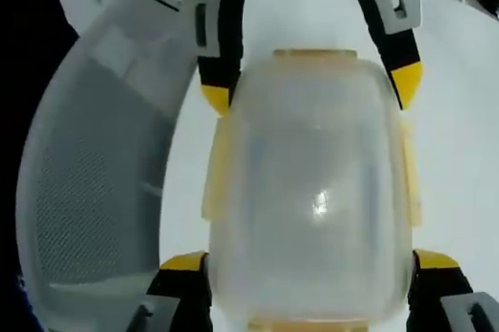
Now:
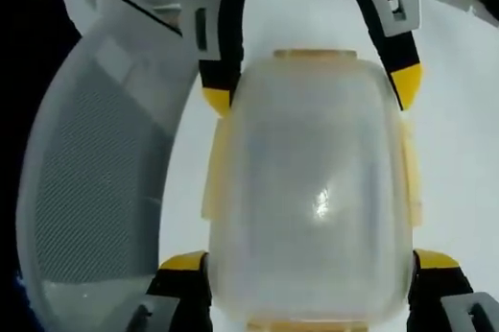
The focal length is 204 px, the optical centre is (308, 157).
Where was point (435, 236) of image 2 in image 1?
[427, 167]
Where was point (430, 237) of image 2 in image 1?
[422, 167]
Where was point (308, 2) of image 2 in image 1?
out of view
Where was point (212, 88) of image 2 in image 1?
on the gripper
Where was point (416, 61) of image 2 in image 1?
on the gripper
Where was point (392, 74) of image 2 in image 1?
on the gripper
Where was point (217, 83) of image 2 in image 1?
on the gripper
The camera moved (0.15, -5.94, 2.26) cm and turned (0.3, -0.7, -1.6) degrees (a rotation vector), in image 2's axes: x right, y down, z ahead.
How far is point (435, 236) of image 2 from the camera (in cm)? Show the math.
Match in image 1: (427, 167)
Lens distortion: too large to triangulate
Estimated depth ≈ 15.2 cm
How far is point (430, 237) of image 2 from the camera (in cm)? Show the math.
Match in image 1: (422, 167)
Lens distortion: too large to triangulate
Estimated depth ≈ 15.2 cm
